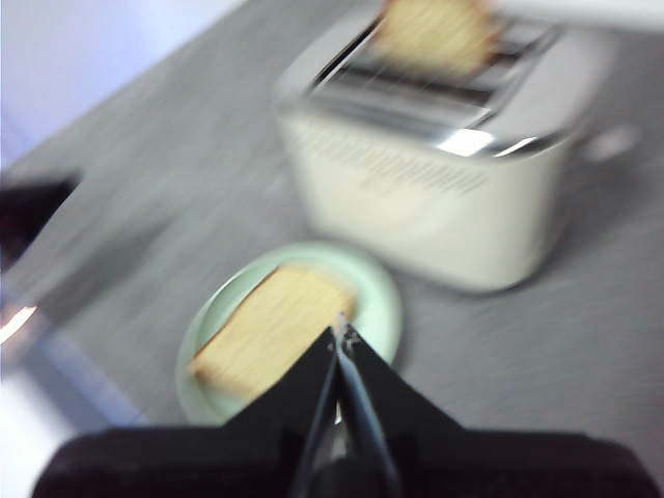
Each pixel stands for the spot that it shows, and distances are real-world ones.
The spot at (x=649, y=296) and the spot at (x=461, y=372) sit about 18.8 cm from each other.
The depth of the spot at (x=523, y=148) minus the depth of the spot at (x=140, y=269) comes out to -24.0 cm.
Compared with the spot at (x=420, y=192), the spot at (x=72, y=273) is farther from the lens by 20.6 cm.
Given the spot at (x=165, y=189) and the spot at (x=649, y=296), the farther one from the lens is the spot at (x=165, y=189).
